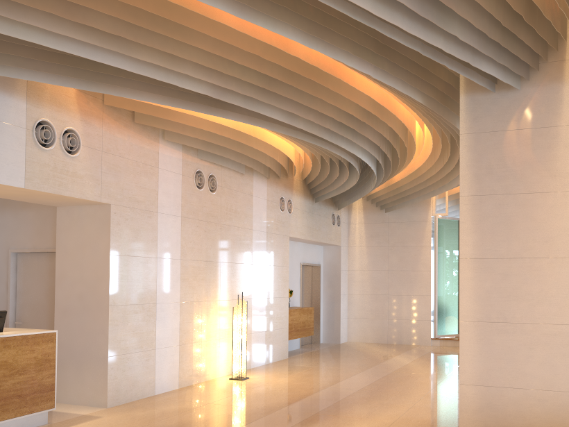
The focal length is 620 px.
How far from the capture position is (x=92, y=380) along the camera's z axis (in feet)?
25.6

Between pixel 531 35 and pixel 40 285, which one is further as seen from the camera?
pixel 40 285

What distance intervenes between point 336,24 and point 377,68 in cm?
79

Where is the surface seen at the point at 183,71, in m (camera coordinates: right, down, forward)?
(-0.95, -1.33, 5.96)

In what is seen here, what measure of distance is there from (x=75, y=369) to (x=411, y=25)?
235 inches

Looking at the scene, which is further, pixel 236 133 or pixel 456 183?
pixel 456 183

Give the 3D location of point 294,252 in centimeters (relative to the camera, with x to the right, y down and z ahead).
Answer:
(24, 94, 1473)

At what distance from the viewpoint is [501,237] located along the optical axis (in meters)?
5.97

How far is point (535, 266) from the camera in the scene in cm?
581

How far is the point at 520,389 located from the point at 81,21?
507 centimetres

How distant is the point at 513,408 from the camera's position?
18.8 ft

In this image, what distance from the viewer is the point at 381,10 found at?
14.7 feet

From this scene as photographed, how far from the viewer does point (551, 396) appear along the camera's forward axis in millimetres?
5621

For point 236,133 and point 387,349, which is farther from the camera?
point 387,349

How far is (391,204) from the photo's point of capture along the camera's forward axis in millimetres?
15841

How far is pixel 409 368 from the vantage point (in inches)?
453

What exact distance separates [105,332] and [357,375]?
4654 mm

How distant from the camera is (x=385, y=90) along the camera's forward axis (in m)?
7.80

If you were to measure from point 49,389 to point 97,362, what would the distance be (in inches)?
39.8

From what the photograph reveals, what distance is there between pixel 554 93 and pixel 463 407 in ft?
10.4

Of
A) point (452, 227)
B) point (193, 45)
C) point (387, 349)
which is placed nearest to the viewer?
point (193, 45)

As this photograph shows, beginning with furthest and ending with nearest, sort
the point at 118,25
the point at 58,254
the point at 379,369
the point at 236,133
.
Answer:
the point at 379,369 → the point at 236,133 → the point at 58,254 → the point at 118,25

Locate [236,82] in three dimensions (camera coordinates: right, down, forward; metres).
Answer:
(-0.50, -1.34, 6.49)
